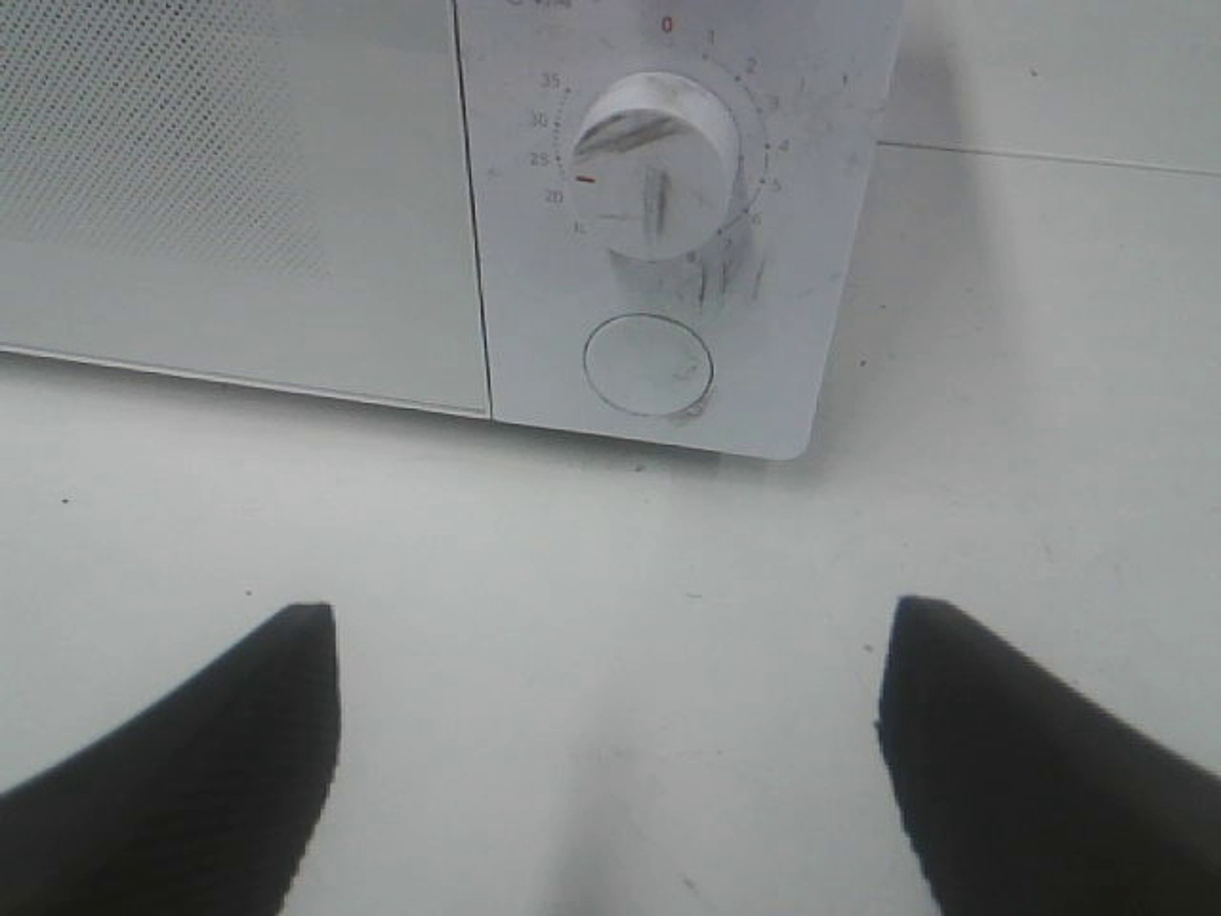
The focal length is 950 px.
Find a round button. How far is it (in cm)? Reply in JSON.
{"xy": [651, 363], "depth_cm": 25.8}
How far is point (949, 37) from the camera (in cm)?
56.9
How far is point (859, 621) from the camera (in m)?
0.253
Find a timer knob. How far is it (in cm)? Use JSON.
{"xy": [659, 163], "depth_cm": 20.1}
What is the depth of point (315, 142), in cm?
23.3
